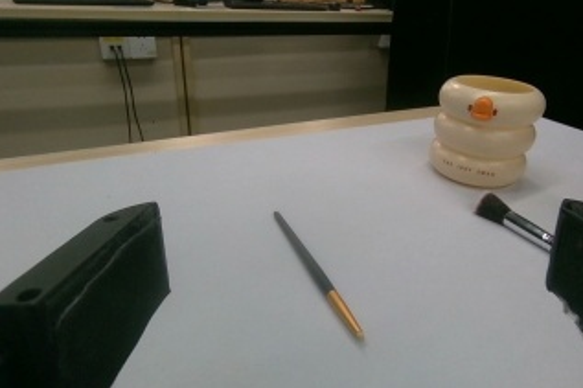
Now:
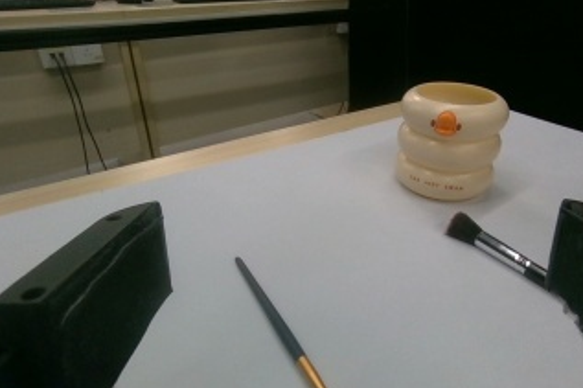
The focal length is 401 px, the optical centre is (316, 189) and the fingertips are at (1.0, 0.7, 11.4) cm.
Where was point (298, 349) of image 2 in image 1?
[328, 284]
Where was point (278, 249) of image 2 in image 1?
[313, 209]
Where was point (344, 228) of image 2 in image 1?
[377, 201]
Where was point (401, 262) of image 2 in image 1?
[430, 232]
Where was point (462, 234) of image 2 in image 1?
[491, 213]
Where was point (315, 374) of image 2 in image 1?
[344, 305]
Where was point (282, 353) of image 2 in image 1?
[312, 289]
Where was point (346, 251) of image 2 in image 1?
[378, 218]
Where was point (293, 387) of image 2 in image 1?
[322, 319]
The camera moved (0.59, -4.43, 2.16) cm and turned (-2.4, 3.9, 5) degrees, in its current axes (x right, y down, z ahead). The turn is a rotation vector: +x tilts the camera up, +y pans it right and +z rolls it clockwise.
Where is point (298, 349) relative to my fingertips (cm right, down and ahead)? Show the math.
Match in image 1: (328, 284)
Lens distortion: small
Without the rotation = (328, 284) rotated by (2.4, -3.9, -5) degrees = (308, 266)
Shift in y = 266 - 349 = -83 px
Pixels from centre = 266 - 189 = 77 px
Depth = (focal length * move down - pixels from centre * move ahead) / shift = (401 * (-4.43) - 77 * 2.16) / (-83) = (-1776.43 - 166.32) / (-83) = -1942.75 / (-83) = 23.4 cm
Right of the camera = (x - centre x) * depth / focal length = (298 - 316) * 23.4 / 401 = -1.1 cm
Down from the camera = (y - centre y) * depth / focal length = (349 - 189) * 23.4 / 401 = 9.3 cm
From the fingertips = (right, down, depth) - fingertips = (-1.1, 9.3, 23.4) - (1.0, 0.7, 11.4) = (-2.1, 8.6, 12.0) cm
Would closing now pinch that exact spot? no
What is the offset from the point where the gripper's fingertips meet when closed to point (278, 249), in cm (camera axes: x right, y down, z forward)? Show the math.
Match in image 1: (313, 209)
Lens distortion: small
Without the rotation = (313, 209) rotated by (2.4, -3.9, -5) degrees = (287, 194)
Shift in y = 194 - 249 = -55 px
Pixels from centre = 194 - 189 = 5 px
Depth = (focal length * move down - pixels from centre * move ahead) / shift = (401 * (-4.43) - 5 * 2.16) / (-55) = (-1776.43 - 10.8) / (-55) = -1787.23 / (-55) = 32.5 cm
Right of the camera = (x - centre x) * depth / focal length = (278 - 316) * 32.5 / 401 = -3.1 cm
Down from the camera = (y - centre y) * depth / focal length = (249 - 189) * 32.5 / 401 = 4.9 cm
From the fingertips = (right, down, depth) - fingertips = (-3.1, 4.9, 32.5) - (1.0, 0.7, 11.4) = (-4.1, 4.2, 21.1) cm
Would closing now pinch that exact spot? no
